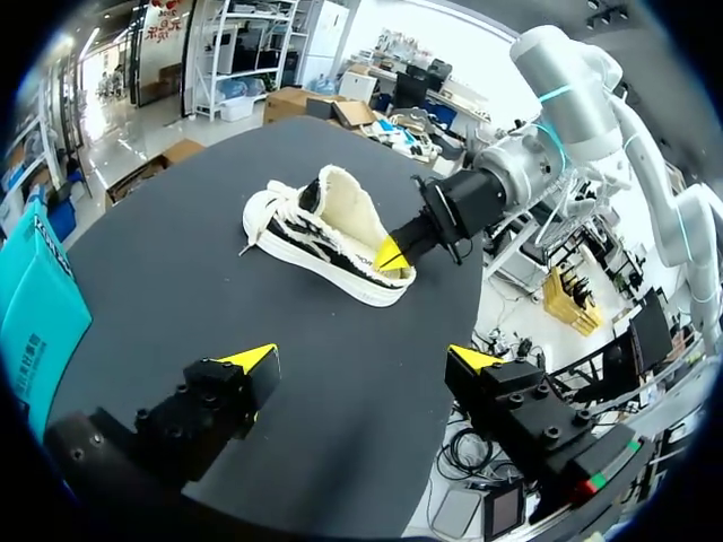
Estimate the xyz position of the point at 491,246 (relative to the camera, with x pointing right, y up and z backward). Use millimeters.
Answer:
(1027, 146, -1718)

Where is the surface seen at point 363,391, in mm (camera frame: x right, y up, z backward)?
(-1, -143, -243)

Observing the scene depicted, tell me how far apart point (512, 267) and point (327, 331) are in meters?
1.720

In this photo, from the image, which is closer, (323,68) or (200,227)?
(200,227)

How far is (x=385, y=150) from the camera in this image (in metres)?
0.661

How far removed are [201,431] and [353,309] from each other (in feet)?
0.872

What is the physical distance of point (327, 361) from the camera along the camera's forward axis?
0.253 meters

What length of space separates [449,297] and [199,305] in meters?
0.363

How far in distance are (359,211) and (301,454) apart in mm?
294

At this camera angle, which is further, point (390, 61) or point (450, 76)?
point (390, 61)

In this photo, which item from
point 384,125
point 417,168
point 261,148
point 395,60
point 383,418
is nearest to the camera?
point 383,418

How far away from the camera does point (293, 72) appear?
2726 millimetres

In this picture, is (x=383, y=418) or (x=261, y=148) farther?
(x=261, y=148)

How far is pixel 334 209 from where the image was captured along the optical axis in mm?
315

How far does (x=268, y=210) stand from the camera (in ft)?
0.953

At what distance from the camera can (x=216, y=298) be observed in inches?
10.02

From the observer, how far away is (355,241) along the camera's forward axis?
1.125 feet

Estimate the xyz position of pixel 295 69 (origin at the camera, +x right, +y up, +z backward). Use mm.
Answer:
(-1075, 3076, -2702)

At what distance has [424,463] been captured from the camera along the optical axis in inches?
7.83

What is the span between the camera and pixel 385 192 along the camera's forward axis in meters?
0.503

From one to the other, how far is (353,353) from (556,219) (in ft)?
4.636

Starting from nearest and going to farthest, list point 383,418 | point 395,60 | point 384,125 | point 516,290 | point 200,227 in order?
point 383,418 → point 200,227 → point 384,125 → point 516,290 → point 395,60

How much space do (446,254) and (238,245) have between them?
0.358 m
